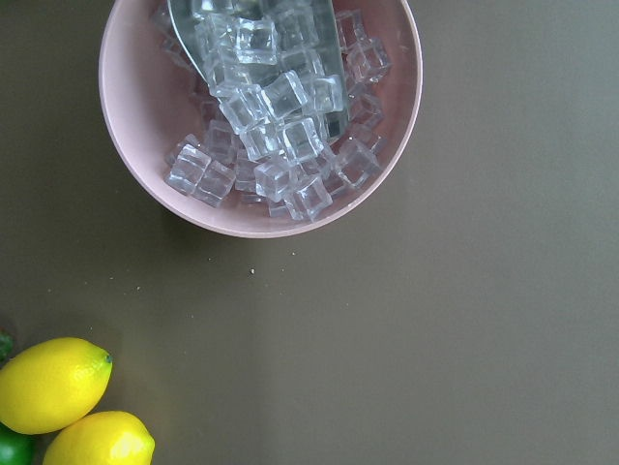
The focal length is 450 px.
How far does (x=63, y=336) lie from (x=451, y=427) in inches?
13.37

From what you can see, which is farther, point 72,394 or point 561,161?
point 561,161

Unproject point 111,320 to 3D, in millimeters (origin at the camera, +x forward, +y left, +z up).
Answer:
(383, 170, -76)

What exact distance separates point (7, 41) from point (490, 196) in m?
0.427

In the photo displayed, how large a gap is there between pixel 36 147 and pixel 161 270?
0.490ft

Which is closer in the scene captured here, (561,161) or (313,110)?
(313,110)

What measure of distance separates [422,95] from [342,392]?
0.841 ft

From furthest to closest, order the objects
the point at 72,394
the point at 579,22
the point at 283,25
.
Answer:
the point at 579,22
the point at 72,394
the point at 283,25

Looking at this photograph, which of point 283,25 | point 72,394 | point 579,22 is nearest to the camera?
point 283,25

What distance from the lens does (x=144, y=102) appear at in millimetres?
313

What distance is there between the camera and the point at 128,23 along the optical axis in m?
0.289

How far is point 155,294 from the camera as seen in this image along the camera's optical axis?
38.1 centimetres

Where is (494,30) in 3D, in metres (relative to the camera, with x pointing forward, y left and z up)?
(0.364, -0.150, 0.163)

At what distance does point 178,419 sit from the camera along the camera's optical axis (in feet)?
1.260

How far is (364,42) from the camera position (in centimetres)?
31.6

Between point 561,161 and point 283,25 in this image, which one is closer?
point 283,25

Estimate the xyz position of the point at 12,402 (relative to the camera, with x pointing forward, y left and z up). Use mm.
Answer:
(324, 217, -125)

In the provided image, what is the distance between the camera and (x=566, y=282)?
369mm

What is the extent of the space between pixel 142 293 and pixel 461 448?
300mm

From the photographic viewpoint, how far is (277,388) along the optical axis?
38.0 centimetres

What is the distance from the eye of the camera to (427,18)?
0.364 m

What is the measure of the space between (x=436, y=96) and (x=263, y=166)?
16.5 cm

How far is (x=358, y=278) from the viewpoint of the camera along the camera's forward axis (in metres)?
0.374
